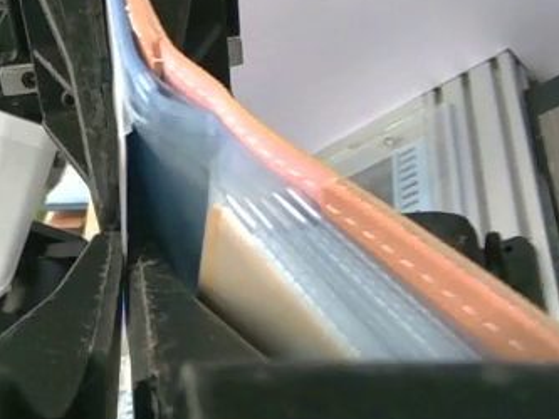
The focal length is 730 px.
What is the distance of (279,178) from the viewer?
100mm

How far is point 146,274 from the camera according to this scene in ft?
0.372

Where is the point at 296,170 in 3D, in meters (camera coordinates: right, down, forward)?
(0.002, -0.005, 0.099)

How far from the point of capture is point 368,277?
9.0 centimetres

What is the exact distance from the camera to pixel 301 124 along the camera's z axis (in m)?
0.811

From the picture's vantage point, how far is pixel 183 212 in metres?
0.121

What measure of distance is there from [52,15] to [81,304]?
9.2 cm

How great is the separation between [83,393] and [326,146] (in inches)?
30.51

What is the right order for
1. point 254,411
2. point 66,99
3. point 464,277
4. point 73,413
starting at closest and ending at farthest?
point 254,411 → point 73,413 → point 464,277 → point 66,99

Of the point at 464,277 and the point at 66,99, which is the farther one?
the point at 66,99

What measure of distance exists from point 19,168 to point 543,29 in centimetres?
51.3

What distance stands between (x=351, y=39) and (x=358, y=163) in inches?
5.20

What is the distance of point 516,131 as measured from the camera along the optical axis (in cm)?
65.6

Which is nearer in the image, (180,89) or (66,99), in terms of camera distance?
(180,89)

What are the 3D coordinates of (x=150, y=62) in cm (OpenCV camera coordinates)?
(-2.2, -2.5, 12.2)

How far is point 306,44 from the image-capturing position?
0.724 m

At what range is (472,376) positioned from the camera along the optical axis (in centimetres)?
3.7

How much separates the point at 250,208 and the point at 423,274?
0.092 ft

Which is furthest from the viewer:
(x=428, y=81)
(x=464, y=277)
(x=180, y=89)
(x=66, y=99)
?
(x=428, y=81)

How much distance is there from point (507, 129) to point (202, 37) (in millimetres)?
523

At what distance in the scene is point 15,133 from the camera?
343 mm

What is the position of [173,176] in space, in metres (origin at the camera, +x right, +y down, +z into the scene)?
(-0.018, -0.005, 0.121)

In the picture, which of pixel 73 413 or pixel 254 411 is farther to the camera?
pixel 73 413
